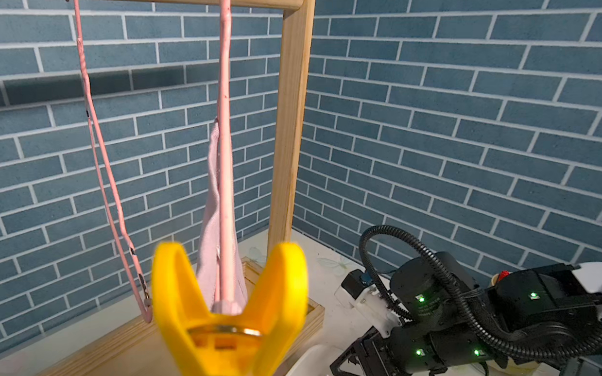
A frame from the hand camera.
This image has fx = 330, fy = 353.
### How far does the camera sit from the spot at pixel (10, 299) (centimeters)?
51 cm

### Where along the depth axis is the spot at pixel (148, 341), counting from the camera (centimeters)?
56 cm

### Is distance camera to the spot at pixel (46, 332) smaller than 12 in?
No

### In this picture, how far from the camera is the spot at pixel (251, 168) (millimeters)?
944 mm

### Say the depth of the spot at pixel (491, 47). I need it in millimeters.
717 mm

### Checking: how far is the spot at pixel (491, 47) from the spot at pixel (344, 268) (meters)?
0.52 m

